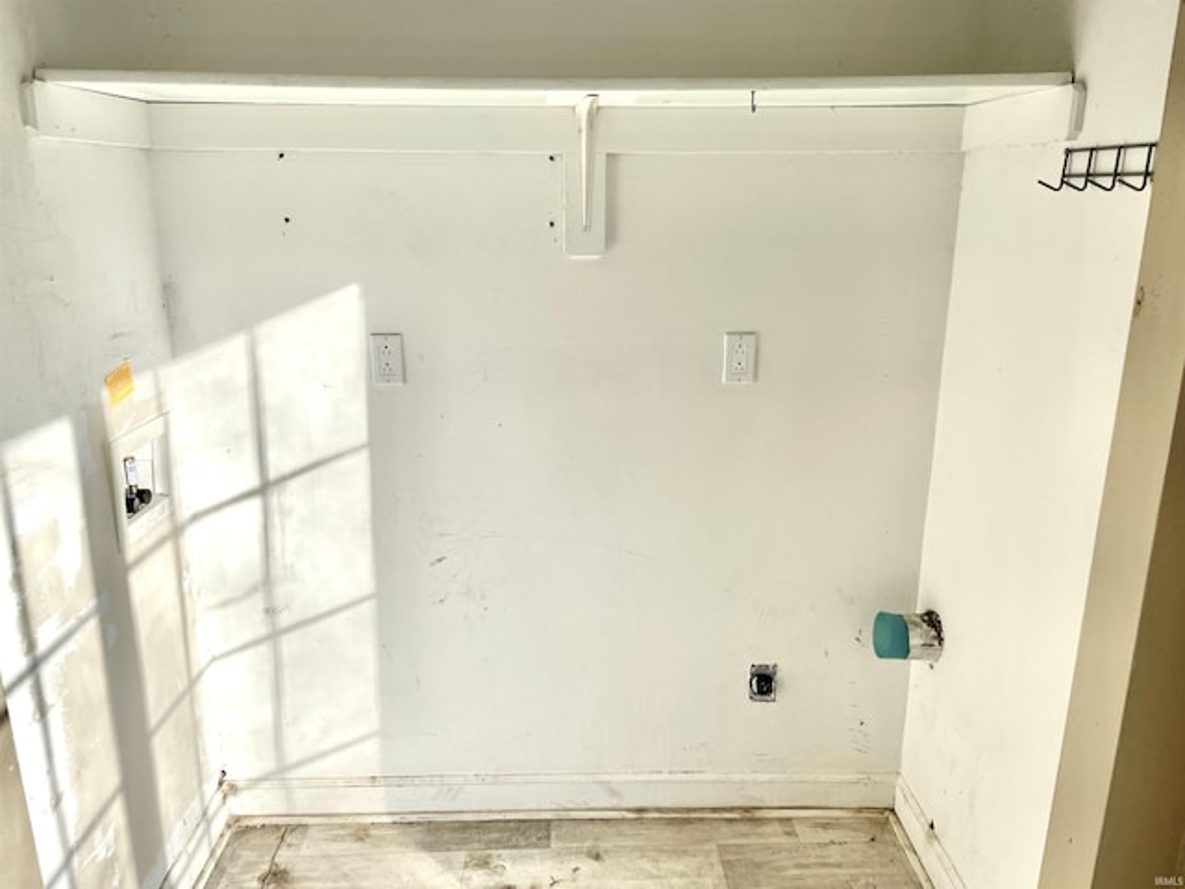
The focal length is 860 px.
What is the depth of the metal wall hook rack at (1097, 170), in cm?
136.2
